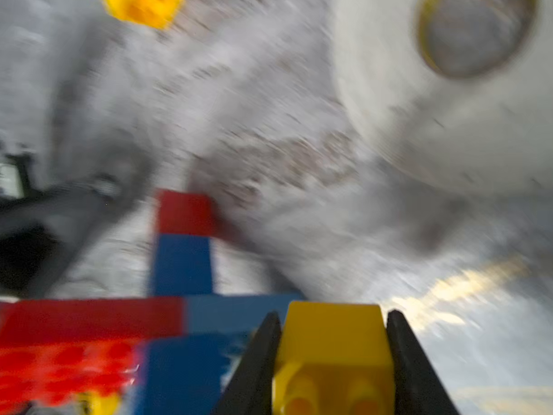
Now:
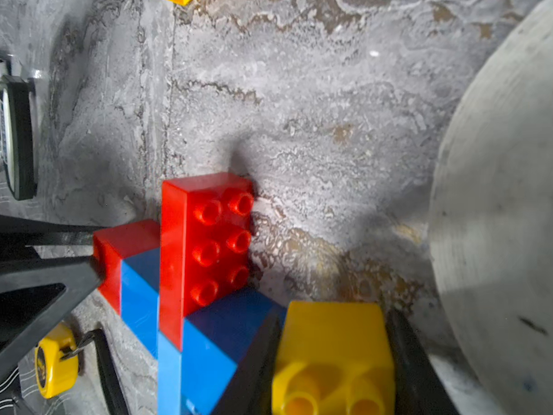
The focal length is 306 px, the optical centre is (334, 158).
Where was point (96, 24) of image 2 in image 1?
[87, 73]
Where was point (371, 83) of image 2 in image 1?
[293, 22]
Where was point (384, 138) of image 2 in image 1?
[308, 52]
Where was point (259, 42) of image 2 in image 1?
[218, 29]
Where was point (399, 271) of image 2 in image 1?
[339, 130]
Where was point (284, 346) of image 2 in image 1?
on the gripper
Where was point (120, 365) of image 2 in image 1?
hidden
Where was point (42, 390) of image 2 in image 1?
out of view
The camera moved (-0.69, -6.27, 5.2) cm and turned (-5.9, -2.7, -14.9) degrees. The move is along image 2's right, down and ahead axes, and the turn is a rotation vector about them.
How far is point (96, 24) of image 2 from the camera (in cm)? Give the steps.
Match in image 1: (87, 73)
Lens distortion: small, but non-square pixels can throw off triangulation
Estimated depth ≈ 23.1 cm
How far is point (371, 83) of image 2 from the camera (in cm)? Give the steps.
Match in image 1: (293, 22)
Lens distortion: small, but non-square pixels can throw off triangulation
Estimated depth ≈ 10.4 cm
